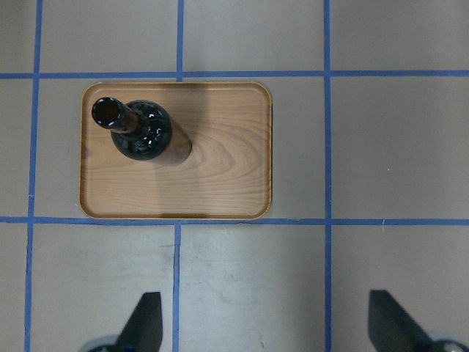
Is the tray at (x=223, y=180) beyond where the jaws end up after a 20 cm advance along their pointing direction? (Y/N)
Y

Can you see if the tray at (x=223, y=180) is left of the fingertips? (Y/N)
Y

